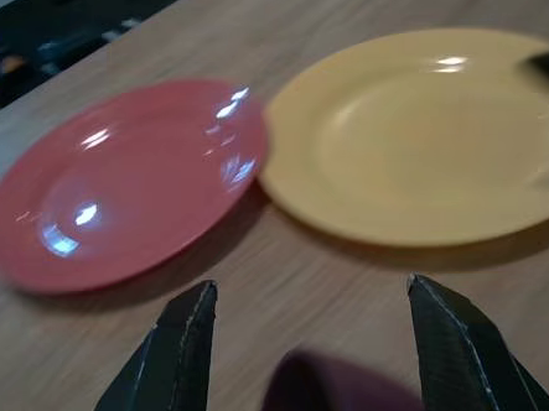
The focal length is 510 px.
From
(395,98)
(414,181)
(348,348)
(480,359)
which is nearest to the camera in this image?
(480,359)

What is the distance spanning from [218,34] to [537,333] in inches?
16.94

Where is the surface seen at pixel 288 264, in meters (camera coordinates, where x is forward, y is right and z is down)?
(0.289, 0.008, 0.033)

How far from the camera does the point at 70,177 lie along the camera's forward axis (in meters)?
0.394

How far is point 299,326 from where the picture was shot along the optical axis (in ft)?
0.841

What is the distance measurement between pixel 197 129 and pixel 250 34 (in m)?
0.175

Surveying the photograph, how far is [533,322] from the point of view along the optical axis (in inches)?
9.07

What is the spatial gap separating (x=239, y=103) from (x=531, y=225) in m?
0.224

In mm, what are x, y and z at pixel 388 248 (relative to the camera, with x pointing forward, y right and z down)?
(280, 62, 23)

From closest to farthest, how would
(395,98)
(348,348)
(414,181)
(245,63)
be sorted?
1. (348,348)
2. (414,181)
3. (395,98)
4. (245,63)

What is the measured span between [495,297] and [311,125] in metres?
0.179

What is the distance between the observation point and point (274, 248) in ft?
0.984

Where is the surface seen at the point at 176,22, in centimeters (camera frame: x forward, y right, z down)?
(59.0, -11.1, -20.7)

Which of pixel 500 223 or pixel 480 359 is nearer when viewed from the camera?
pixel 480 359

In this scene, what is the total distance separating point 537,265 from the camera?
251mm

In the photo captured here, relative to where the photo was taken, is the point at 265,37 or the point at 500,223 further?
the point at 265,37

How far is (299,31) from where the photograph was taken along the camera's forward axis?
50.0 cm

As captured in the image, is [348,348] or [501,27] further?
[501,27]

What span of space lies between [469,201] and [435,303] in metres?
0.204

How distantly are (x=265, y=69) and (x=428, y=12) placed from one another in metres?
0.155

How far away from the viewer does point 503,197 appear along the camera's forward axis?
28.0 cm

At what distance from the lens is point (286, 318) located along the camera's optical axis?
261 mm

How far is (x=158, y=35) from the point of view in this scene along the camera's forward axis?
578mm
